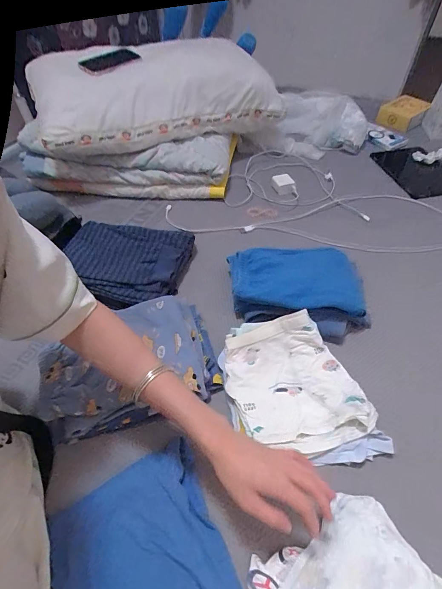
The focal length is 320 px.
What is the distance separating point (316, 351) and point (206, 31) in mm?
1440

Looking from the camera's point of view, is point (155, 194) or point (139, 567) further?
point (155, 194)

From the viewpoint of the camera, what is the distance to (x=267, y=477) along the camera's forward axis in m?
0.34

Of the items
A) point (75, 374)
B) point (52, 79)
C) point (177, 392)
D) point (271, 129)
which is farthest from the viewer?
point (271, 129)

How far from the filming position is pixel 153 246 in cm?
67.9

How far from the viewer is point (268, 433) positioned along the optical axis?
1.513ft

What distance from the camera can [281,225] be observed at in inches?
32.23

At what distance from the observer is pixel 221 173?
840 millimetres

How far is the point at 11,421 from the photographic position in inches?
18.66

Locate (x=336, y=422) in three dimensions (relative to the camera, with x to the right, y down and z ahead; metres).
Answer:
(0.169, 0.187, 0.470)

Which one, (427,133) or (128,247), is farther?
(427,133)

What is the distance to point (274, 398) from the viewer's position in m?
0.50

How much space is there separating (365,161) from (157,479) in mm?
1086

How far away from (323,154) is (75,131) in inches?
29.54

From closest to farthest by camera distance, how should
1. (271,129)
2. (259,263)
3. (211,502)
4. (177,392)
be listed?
1. (177,392)
2. (211,502)
3. (259,263)
4. (271,129)

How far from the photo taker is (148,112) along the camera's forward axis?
962 millimetres

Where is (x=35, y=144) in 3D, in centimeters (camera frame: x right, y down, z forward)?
(-48.1, -38.9, 83.4)

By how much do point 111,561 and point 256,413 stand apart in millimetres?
252

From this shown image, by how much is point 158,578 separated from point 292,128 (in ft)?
3.78

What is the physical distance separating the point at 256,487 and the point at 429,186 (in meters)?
1.10

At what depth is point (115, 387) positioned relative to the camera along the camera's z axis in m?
0.47

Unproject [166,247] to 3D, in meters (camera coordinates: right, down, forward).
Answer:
(-0.114, -0.100, 0.676)

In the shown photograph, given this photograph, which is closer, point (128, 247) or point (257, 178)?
point (128, 247)
